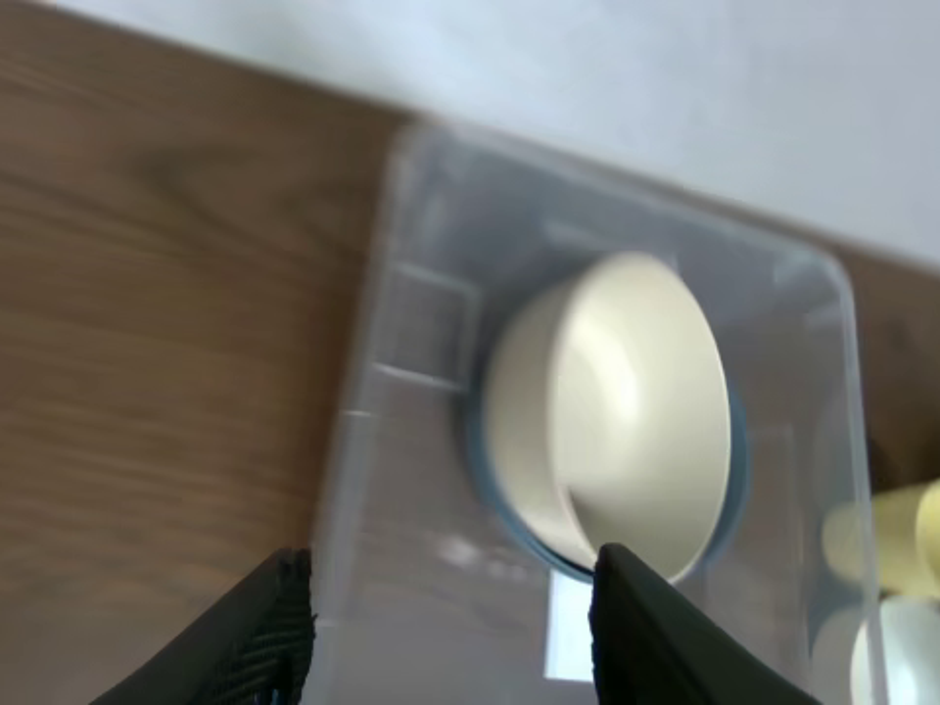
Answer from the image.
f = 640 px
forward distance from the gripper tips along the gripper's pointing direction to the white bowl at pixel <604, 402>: 284 mm
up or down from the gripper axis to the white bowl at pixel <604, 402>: down
